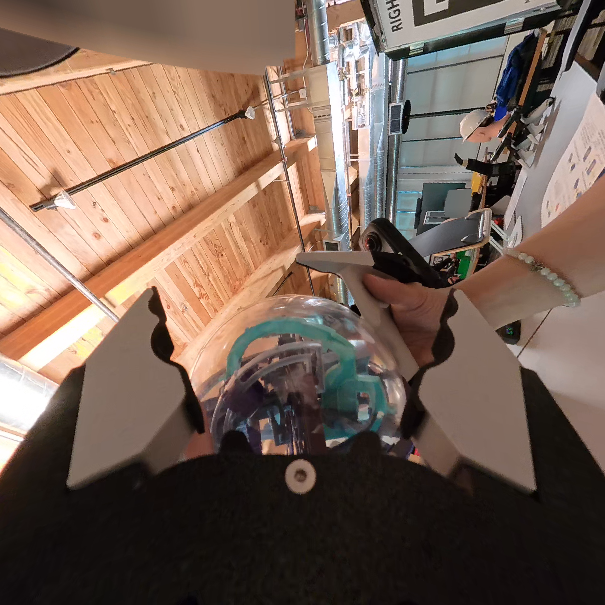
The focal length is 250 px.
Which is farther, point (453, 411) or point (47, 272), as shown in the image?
point (47, 272)

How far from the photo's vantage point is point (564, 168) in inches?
25.88

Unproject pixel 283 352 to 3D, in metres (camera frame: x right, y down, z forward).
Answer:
(-0.010, 0.027, 0.139)

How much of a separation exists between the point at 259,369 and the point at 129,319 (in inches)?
2.51

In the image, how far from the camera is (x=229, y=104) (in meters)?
2.861

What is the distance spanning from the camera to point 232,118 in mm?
2863

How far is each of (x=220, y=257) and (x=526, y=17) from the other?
311.9cm

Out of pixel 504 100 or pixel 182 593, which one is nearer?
pixel 182 593

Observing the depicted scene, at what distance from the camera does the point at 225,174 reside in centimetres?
301.6

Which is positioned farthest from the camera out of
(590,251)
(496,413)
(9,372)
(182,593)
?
(9,372)

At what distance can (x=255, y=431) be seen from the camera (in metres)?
0.127

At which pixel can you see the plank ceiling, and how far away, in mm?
[137,141], 2149 mm

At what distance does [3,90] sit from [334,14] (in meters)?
3.344

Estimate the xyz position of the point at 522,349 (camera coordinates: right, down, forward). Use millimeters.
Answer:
(686, 148, 790)

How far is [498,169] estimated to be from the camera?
4.046 meters

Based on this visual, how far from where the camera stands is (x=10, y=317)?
5.621ft

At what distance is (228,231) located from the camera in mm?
3243

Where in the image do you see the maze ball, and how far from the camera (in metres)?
[299, 376], 0.134 metres

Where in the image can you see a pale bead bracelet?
(559,282)

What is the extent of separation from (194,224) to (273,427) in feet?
8.673
